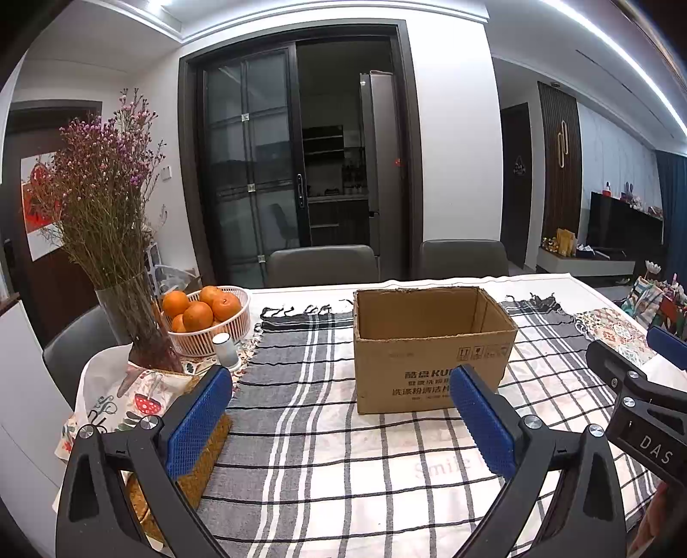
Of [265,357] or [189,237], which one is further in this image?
[189,237]

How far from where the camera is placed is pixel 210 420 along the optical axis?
0.09 m

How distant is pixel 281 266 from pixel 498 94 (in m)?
3.81

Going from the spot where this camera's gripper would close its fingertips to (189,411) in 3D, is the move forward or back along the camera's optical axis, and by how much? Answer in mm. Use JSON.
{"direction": "back", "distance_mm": 53}

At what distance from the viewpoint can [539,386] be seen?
0.37 meters

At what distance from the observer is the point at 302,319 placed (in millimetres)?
664

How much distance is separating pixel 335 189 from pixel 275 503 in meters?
3.73

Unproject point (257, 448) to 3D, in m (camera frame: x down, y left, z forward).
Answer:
(0.232, 0.123, 0.329)

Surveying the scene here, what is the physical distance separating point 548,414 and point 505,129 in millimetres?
3747

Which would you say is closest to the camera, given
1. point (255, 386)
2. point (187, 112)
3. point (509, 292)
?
point (255, 386)

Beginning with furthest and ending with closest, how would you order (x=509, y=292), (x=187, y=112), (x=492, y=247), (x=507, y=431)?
(x=187, y=112) > (x=492, y=247) > (x=509, y=292) > (x=507, y=431)

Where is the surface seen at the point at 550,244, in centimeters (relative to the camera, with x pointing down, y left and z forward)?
(-50.8, -225.8, 214.4)

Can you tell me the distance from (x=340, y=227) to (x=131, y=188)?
10.839 feet

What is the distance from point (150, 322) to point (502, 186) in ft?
6.29

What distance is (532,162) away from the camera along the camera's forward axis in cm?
217.7

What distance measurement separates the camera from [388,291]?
0.45 metres

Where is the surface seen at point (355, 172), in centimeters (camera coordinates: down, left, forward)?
(-168.1, -21.4, 344.1)

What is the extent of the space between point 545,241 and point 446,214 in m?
1.75

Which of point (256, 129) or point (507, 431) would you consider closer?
point (507, 431)

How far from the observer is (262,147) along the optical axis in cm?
146.8

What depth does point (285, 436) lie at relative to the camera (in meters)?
0.35

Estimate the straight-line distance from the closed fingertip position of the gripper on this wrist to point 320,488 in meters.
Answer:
0.26

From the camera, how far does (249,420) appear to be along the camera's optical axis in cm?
37.9

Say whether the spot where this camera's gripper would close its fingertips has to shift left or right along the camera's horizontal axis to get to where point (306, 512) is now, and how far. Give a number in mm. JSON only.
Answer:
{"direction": "left", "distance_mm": 42}

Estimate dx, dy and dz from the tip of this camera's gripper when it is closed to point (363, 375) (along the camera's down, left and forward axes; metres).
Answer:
(0.078, -0.031, 0.214)

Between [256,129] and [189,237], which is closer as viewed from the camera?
[256,129]

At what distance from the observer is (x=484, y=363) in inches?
12.77
